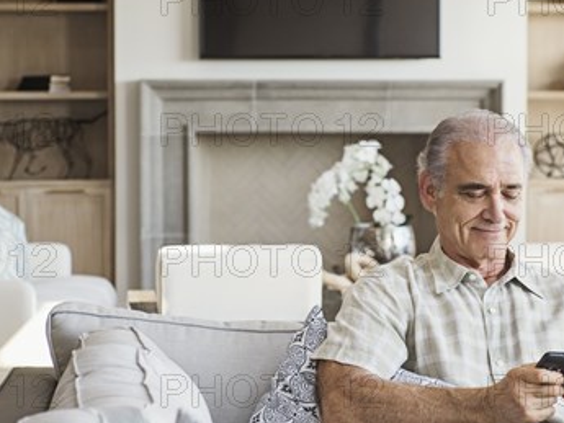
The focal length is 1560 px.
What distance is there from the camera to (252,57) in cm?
782

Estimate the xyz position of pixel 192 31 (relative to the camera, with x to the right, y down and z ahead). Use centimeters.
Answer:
(-45, -91, 786)

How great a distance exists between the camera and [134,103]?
789cm

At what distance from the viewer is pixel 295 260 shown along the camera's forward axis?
4.26 metres

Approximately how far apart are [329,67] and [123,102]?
1056mm

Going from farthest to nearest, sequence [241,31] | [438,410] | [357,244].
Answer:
1. [241,31]
2. [357,244]
3. [438,410]

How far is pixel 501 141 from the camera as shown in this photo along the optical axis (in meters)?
2.81

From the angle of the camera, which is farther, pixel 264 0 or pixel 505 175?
pixel 264 0

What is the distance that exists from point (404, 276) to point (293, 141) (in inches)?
211

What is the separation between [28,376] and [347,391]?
646 mm

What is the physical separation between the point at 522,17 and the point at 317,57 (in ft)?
3.45

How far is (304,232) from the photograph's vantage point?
8.16 meters

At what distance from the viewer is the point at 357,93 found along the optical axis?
7842 millimetres

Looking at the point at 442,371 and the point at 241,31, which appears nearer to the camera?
the point at 442,371

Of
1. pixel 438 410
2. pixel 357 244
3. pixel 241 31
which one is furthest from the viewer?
pixel 241 31

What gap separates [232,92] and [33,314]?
281 cm

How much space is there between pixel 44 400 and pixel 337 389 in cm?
51

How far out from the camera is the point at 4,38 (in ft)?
27.3

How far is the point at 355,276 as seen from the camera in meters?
5.29

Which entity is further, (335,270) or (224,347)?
(335,270)

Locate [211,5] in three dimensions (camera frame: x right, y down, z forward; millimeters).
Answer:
(-351, -1029, 7787)

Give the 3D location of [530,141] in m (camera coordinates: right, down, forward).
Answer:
(1.35, -0.38, 8.42)

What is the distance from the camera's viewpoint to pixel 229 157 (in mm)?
8182
